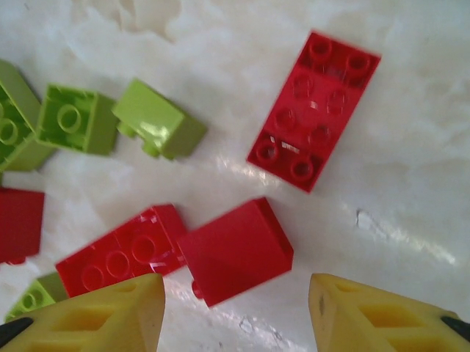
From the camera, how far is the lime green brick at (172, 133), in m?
0.123 metres from the camera.

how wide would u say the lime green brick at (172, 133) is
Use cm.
I'd put it at 2.2 centimetres.

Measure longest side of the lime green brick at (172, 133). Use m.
Around 0.041 metres, longest side.

